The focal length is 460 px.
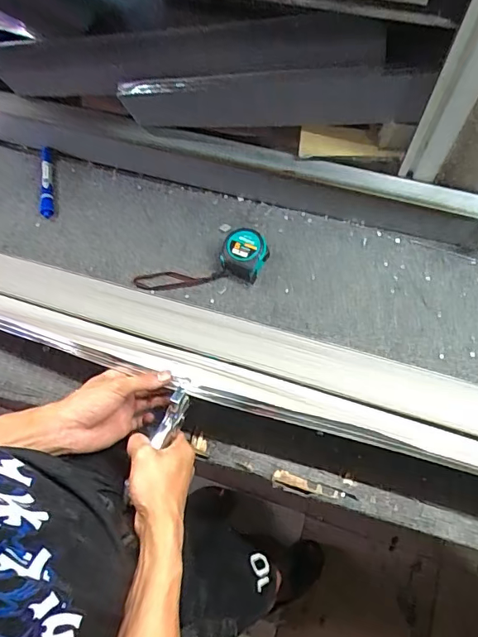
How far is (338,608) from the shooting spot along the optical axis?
1.326 m

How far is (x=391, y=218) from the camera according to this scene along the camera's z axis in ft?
2.240

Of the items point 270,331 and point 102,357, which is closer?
point 102,357

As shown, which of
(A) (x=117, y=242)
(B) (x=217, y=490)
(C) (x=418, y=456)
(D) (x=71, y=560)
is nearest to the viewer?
(D) (x=71, y=560)

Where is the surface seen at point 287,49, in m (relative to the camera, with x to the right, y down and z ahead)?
(0.055, -0.303, 0.522)

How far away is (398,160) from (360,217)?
0.308 ft

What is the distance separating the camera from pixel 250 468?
23.23 inches

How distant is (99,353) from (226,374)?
0.154 metres

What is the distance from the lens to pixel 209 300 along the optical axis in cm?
66.2

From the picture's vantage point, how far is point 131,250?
2.306 ft

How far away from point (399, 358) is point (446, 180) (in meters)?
0.253

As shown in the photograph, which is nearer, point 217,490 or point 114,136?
point 114,136

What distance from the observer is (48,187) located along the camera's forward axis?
0.725 m

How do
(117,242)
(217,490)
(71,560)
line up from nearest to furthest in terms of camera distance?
(71,560) → (117,242) → (217,490)

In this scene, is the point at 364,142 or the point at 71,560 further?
the point at 364,142

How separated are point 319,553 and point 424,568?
0.292 metres

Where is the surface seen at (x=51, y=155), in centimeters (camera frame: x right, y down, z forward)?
(-29.4, -25.6, 72.7)

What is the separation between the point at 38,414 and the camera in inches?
18.65

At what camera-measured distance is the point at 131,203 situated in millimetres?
725

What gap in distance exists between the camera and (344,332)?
2.138 ft

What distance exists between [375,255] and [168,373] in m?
0.366

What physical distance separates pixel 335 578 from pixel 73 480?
1171 millimetres

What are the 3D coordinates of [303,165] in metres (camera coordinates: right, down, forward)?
(0.091, -0.217, 0.655)
